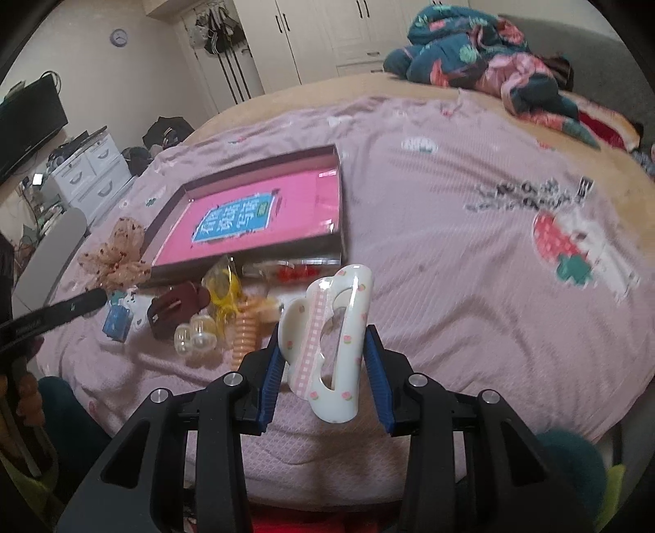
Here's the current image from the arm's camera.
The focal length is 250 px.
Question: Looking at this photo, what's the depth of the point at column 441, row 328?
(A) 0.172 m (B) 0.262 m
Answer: A

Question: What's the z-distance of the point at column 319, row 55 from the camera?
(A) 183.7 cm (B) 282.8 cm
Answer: A

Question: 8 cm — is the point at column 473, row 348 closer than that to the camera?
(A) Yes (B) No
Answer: B

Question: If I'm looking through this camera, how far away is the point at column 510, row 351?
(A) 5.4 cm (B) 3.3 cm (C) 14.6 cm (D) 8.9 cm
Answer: C

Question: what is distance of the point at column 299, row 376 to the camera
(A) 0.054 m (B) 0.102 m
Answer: B

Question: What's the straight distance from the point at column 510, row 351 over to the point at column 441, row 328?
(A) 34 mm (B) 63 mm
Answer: B

